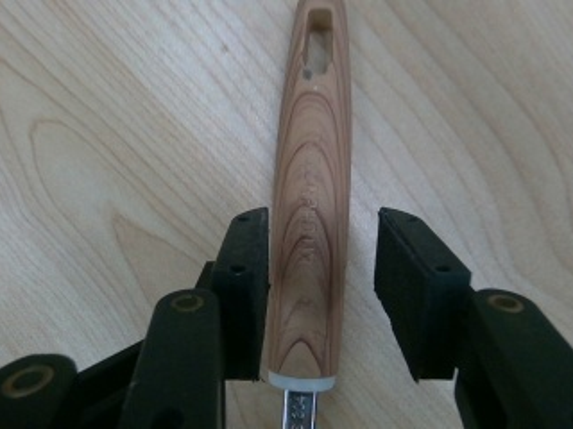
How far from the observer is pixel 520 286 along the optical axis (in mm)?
132

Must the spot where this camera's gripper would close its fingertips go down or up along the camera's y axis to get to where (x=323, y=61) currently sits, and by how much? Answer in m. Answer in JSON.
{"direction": "up", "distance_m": 0.059}

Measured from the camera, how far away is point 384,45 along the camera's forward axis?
13.5 cm

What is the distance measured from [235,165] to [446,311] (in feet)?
0.275

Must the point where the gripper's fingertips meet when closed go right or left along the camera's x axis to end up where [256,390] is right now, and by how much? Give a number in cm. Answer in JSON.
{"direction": "left", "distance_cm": 2.0}

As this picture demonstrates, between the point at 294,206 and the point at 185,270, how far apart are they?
51 millimetres

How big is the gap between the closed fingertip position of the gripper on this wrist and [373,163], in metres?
0.039

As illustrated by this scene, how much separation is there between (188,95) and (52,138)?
0.048 m

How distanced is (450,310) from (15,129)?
14.3 centimetres

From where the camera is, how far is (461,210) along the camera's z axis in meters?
0.133

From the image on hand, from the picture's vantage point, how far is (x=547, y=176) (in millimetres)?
134

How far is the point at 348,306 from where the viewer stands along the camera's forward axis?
0.131 metres

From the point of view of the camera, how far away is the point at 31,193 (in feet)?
0.426

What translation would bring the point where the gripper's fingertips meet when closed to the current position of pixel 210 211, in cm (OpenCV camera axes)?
(-3.6, -0.9, 1.9)

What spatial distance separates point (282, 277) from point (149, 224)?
5.6 cm

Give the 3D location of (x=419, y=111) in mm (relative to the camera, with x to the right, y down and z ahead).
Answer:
(46, -36, 134)

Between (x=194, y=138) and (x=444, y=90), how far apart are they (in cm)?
8.8

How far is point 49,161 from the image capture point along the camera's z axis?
131mm

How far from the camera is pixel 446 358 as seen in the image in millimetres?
75

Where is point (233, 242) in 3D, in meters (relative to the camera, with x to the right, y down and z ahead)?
(-0.011, 0.006, 0.084)

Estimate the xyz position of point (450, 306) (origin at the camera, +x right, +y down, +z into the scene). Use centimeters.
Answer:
(3.1, 1.7, 7.2)

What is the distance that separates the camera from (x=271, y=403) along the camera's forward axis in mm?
129
